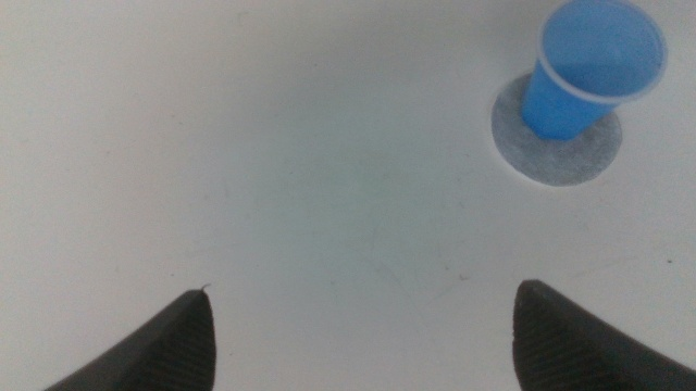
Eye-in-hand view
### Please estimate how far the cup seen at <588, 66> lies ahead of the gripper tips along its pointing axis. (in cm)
about 21.0 cm

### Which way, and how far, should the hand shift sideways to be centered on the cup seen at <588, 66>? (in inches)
right by 5.7 in

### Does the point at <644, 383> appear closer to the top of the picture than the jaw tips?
no

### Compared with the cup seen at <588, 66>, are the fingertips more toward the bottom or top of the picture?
bottom

